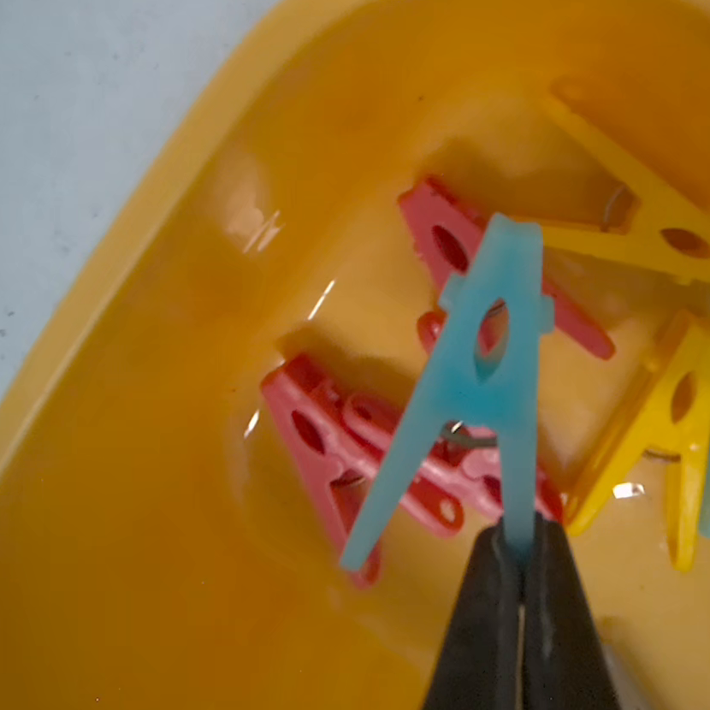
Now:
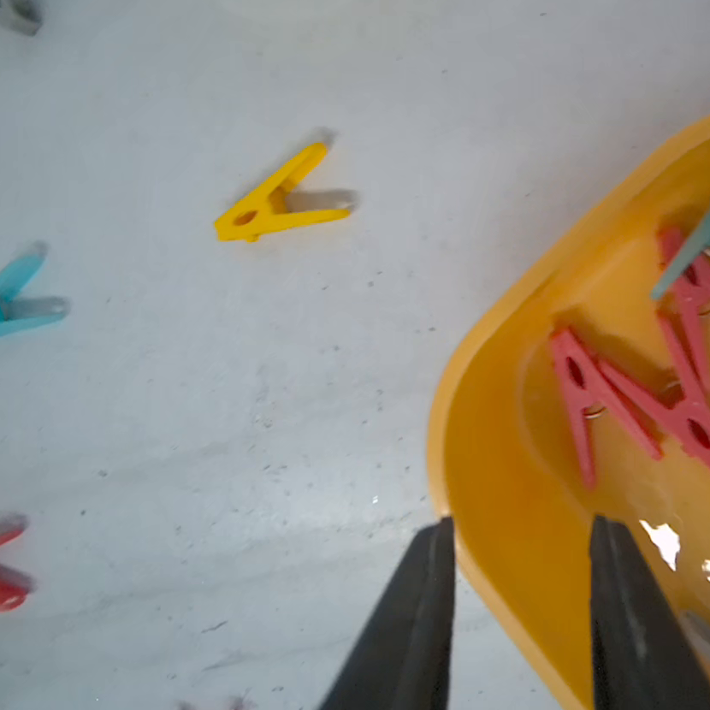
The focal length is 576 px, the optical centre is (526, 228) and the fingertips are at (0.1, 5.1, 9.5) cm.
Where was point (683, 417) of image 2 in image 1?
[476, 474]
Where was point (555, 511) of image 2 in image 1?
[320, 623]
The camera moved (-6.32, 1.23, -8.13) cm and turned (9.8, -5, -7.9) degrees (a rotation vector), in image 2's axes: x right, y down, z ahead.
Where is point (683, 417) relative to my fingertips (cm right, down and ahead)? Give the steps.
Match in image 1: (476, 474)
Lens distortion: small
Corrected for the turn = (476, 474) rotated by (-9.8, 5, 7.9) degrees = (481, 592)
Shift in x = 481 - 683 = -202 px
Pixels from centre = 481 - 526 = -45 px
Depth = (focal length · move right - pixels from centre · move ahead) / shift = (576 · (-6.32) - (-45) · (-8.13)) / (-202) = (-3640.32 - 365.85) / (-202) = -4006.17 / (-202) = 19.8 cm
Right of the camera ≈ 5.5 cm
Down from the camera ≈ 6.1 cm
Offset = (right, down, depth) - fingertips = (5.5, 6.1, 19.8) - (0.1, 5.1, 9.5) = (5.4, 1.0, 10.3) cm
Between the fingers? no
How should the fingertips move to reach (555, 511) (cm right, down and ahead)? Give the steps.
Match in image 1: (320, 623)
Lens distortion: small
Corrected for the turn = (320, 623) rotated by (-9.8, 5, 7.9) degrees = (286, 736)
Shift in x = 286 - 555 = -269 px
Pixels from centre = 286 - 526 = -240 px
Depth = (focal length · move right - pixels from centre · move ahead) / shift = (576 · (-6.32) - (-240) · (-8.13)) / (-269) = (-3640.32 - 1951.2) / (-269) = -5591.52 / (-269) = 20.8 cm
Right of the camera ≈ 1.1 cm
Down from the camera ≈ 9.5 cm
Offset = (right, down, depth) - fingertips = (1.1, 9.5, 20.8) - (0.1, 5.1, 9.5) = (1.0, 4.4, 11.3) cm
Between the fingers? no
